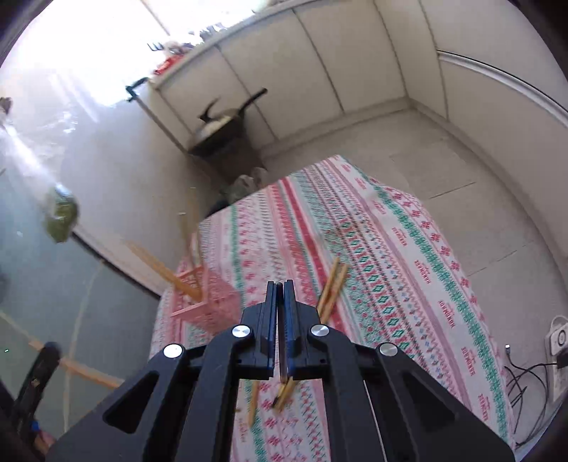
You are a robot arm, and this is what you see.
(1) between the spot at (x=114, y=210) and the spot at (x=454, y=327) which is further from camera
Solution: the spot at (x=114, y=210)
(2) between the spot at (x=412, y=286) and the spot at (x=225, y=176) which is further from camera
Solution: the spot at (x=225, y=176)
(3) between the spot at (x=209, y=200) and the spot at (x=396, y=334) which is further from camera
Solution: the spot at (x=209, y=200)
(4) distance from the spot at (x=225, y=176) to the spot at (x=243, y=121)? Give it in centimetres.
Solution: approximately 29.5 centimetres
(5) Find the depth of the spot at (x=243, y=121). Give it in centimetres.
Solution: approximately 87.3 centimetres
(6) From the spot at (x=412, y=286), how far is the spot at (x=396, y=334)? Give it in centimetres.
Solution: approximately 6.8 centimetres
